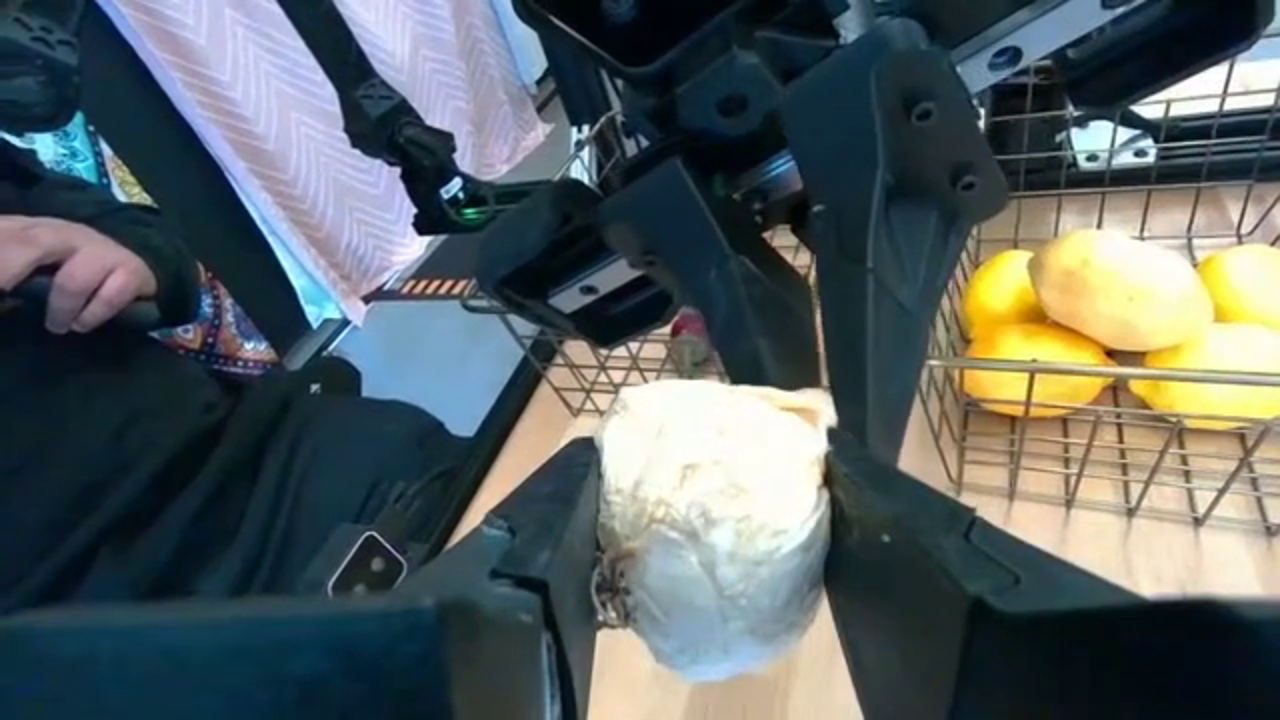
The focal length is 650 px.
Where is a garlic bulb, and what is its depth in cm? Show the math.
Position in the image: (713, 449)
Edges: (703, 681), (718, 382)
Size in the image = sqrt((718 - 703)**2 + (681 - 382)**2) = 299 px
Physical size ~ 4.5 cm
Distance = focal length * physical size / size in the image = 650 * 4.5 / 299 = 9.8 cm
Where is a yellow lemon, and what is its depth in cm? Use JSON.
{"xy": [1243, 269], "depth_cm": 34.9}
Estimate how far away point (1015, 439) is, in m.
0.368
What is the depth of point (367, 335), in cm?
232.1
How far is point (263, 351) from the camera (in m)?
2.068
